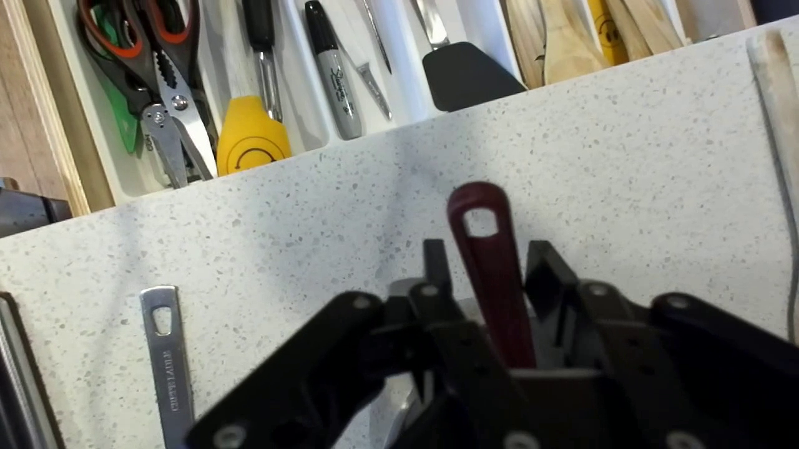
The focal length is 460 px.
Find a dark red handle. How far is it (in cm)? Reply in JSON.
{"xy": [496, 275], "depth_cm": 16.8}
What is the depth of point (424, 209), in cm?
30.7
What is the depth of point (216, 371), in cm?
28.2
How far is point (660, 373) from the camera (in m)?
0.089
